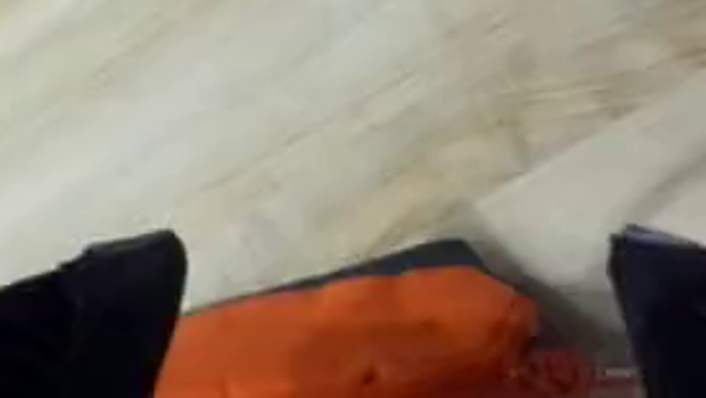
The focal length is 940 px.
I want to know how far the spot at <514, 268> is from the camera. [cm]
35.0 cm
What's the as-the-crow-flies distance from the spot at <347, 73> to the spot at <317, 199> (cm)?
5.3 cm
Tell me the distance from the viewpoint to the spot at <317, 199>. [cm]
38.6 cm
Can you tell me whether the spot at <347, 73> or the spot at <483, 371> is closer to the camera?
the spot at <483, 371>
distance from the spot at <591, 245> to the spot at <483, 371> (cm)?
7.7 cm
